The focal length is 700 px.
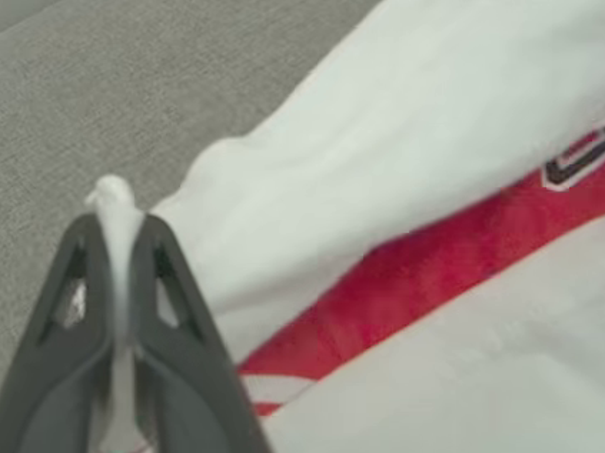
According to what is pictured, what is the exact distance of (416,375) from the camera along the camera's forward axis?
0.196m

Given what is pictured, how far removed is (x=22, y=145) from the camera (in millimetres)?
249

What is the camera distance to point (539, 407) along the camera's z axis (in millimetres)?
194

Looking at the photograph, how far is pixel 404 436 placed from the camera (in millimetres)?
190

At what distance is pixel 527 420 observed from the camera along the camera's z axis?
0.630 ft

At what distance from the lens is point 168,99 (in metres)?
0.259

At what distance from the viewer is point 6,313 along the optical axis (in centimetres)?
21.1

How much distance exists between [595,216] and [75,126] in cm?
17.3

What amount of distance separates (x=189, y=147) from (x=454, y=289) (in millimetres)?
99

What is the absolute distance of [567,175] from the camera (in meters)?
0.227

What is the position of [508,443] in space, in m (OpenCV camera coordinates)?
(0.049, 0.053, 0.190)

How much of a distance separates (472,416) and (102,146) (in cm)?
14.8

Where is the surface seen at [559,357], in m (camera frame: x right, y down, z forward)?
(0.064, 0.033, 0.199)

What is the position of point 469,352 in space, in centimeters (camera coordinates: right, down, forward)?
(4.2, 3.3, 19.9)

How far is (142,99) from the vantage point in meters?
0.260
